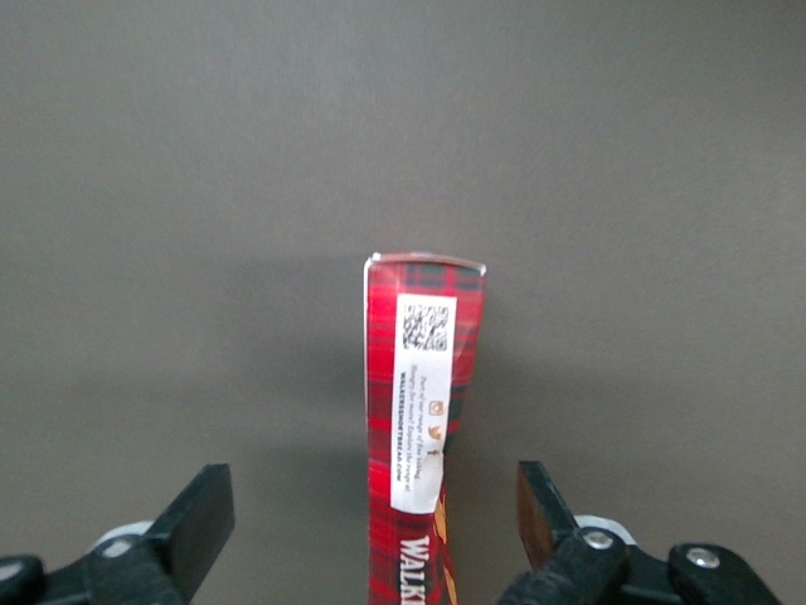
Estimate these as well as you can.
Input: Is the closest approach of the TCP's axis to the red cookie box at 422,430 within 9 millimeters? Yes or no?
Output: no
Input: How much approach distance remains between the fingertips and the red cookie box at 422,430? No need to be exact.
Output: approx. 6 millimeters
